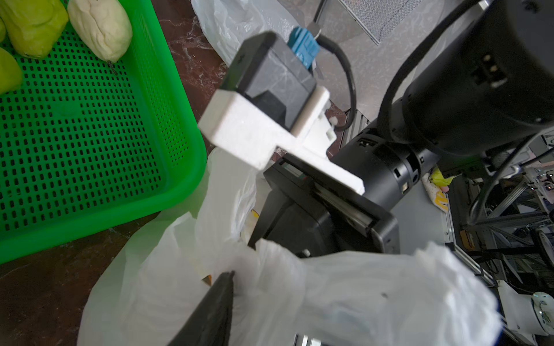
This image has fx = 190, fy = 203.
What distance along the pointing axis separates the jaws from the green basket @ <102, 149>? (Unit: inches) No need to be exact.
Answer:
Approximately 8 inches
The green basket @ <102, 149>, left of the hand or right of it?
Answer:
Left
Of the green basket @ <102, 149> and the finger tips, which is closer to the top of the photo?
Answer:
The green basket @ <102, 149>
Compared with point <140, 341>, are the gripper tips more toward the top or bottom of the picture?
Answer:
Top
